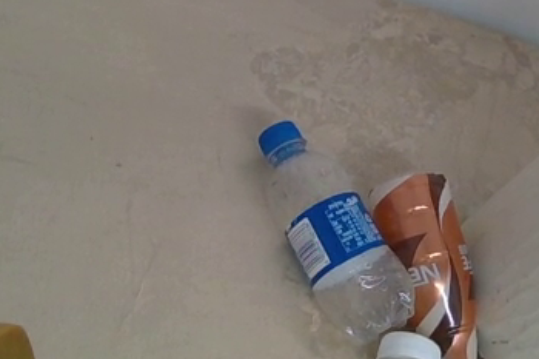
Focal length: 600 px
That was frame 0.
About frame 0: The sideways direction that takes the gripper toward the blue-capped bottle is right.
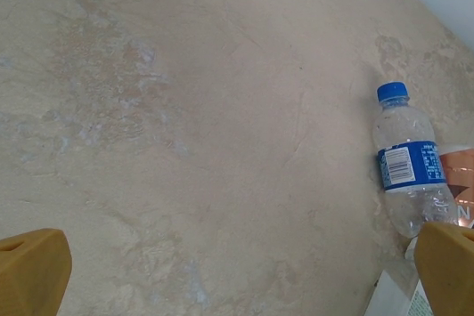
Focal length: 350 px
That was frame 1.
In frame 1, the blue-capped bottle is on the right.
